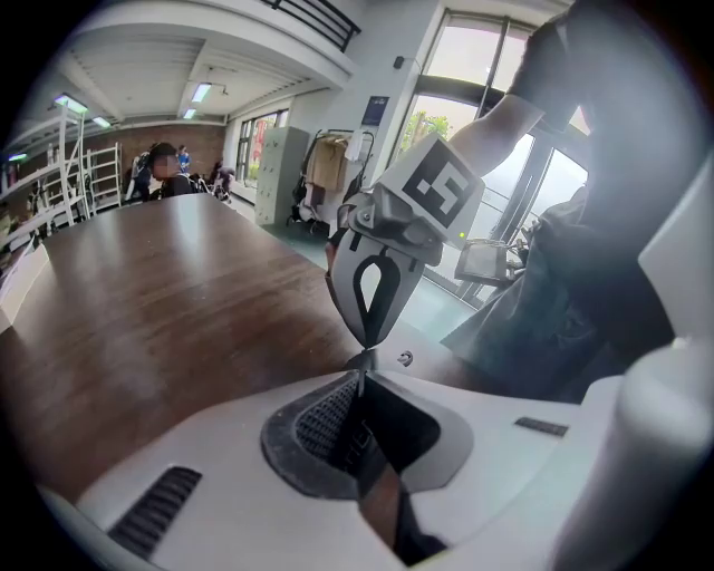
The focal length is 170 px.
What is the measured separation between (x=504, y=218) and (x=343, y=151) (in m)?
2.74

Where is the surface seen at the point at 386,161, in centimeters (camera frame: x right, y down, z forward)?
(44.6, -225.0, 242.3)

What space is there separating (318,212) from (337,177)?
0.80m

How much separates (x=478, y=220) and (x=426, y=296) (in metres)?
1.40

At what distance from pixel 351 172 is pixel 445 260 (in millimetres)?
2185

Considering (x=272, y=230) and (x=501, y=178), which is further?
(x=272, y=230)

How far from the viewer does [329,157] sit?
93.00 inches

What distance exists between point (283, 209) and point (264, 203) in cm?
59.8

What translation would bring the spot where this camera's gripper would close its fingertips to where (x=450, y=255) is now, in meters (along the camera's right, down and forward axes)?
(1.447, -0.642, 2.388)

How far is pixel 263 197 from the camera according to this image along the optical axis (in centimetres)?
337.2

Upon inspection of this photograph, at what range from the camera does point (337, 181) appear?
8.679 feet

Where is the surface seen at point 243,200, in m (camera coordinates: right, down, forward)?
(-3.989, -3.152, 4.625)

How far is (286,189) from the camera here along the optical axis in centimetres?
314.0

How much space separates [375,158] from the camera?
2.26 meters

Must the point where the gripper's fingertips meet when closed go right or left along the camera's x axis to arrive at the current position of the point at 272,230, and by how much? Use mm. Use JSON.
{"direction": "left", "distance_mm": 1704}

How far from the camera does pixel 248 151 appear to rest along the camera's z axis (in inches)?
168.12

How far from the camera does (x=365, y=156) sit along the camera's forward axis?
2.26 meters

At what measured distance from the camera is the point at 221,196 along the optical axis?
4.50 metres

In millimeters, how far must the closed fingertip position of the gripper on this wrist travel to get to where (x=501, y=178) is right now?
3052

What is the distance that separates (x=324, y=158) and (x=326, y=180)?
0.36 metres

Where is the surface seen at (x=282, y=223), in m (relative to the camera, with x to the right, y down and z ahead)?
(-1.821, -1.610, 3.559)

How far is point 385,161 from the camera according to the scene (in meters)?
2.41
